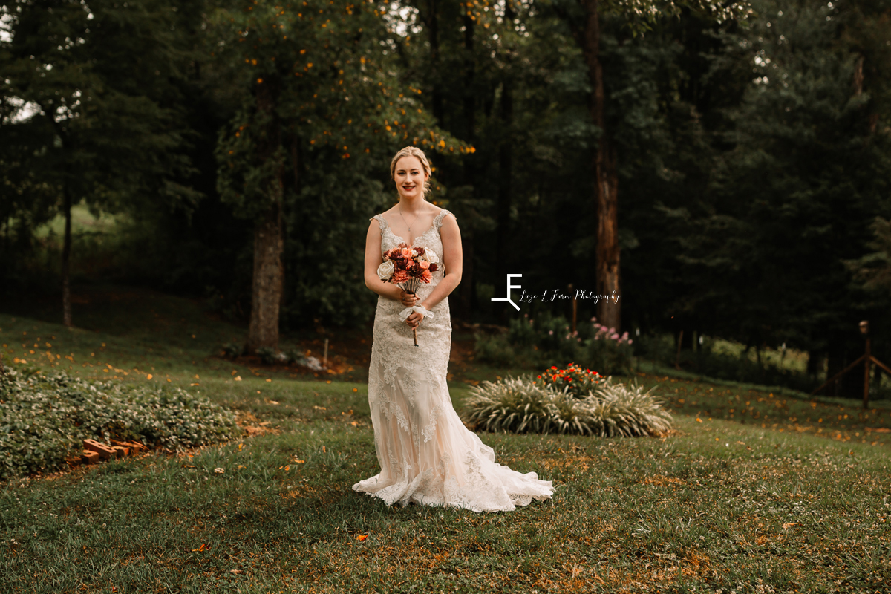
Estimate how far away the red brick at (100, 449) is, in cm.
595.7
